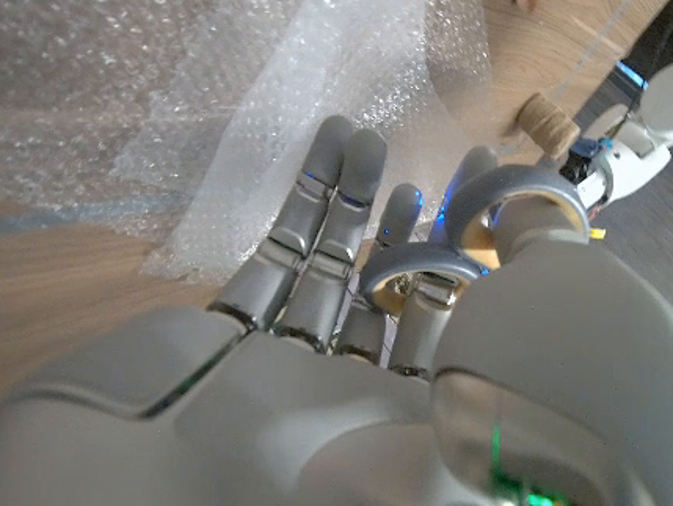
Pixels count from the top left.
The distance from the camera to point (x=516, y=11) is 33 centimeters.
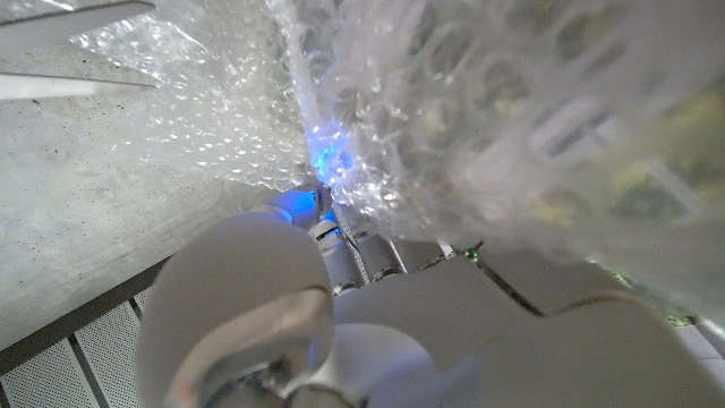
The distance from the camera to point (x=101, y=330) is 106 centimeters.
